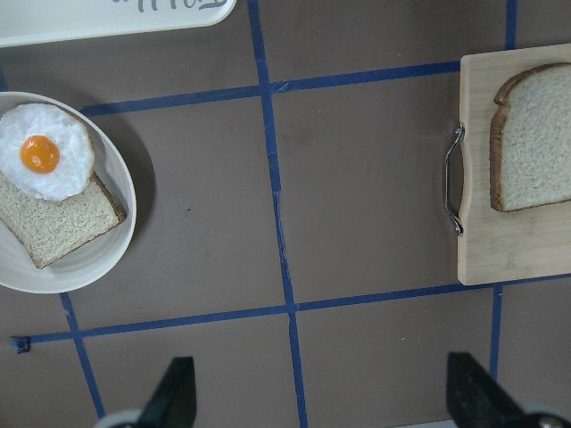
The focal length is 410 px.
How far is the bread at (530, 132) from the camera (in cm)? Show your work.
True size ~ 13.1 cm
Endpoints: (530, 69), (530, 207)
Size in pixels = 207 - 69 = 138 px
Depth = focal length * true size / size in pixels = 410 * 13.1 / 138 = 38.9 cm
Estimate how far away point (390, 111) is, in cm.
40.7
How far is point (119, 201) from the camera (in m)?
0.420
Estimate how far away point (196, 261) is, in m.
0.448
